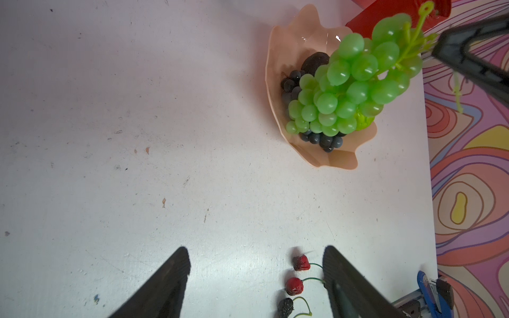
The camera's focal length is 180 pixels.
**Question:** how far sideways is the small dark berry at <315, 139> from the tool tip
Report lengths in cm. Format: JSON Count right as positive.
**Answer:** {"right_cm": 10}

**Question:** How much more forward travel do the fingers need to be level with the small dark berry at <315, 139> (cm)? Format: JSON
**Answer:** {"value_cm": 20}

